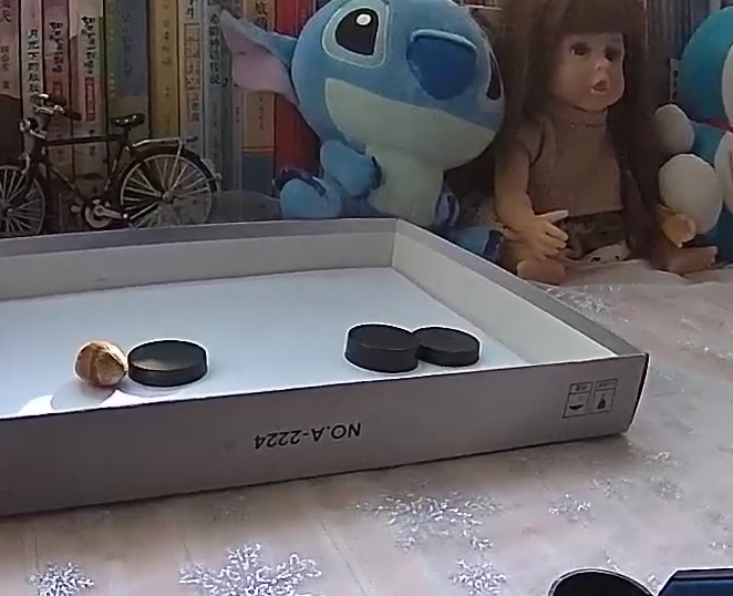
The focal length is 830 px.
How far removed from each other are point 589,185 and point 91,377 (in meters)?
0.415

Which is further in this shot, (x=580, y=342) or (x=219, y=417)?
(x=580, y=342)

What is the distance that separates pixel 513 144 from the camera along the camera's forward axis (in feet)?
1.905

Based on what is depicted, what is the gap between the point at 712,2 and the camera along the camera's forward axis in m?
0.772

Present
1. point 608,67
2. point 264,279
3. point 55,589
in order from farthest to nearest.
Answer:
point 608,67 → point 264,279 → point 55,589

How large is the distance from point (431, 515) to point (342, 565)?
42 millimetres

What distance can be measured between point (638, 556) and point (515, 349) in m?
0.165

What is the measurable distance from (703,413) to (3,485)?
0.309 metres

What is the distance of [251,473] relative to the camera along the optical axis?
0.866 ft

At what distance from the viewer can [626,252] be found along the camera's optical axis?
2.032 feet

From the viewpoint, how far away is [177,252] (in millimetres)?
464

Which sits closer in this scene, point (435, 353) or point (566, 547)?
point (566, 547)

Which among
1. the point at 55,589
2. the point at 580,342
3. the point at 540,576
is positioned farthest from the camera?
the point at 580,342

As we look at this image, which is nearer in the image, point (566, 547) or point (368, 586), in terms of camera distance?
point (368, 586)

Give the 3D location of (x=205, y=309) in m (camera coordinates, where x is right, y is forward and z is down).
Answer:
(-0.083, 0.424, 0.005)

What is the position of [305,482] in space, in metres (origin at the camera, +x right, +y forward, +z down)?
(-0.020, 0.274, 0.062)

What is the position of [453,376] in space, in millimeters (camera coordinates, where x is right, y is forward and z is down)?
(30, 287, 26)

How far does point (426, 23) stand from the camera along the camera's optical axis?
50.4cm

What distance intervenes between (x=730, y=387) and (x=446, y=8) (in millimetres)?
291

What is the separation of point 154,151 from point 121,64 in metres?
0.092

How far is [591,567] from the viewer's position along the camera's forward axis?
0.811 ft

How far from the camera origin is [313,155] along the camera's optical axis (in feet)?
2.024

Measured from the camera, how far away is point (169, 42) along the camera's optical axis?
587 millimetres
